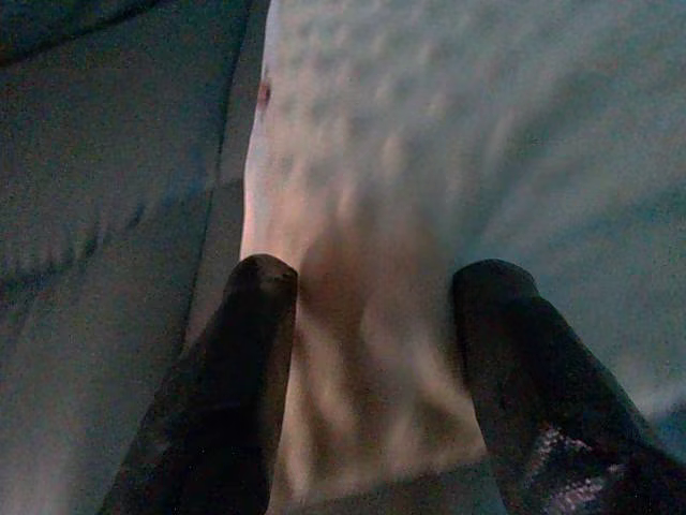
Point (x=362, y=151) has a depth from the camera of 117 millimeters.
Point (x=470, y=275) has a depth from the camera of 89 millimeters.
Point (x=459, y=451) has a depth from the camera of 87 millimeters.
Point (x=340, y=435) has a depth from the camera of 92 millimeters.
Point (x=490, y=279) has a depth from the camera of 85 millimeters.
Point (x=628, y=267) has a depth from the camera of 92 millimeters.
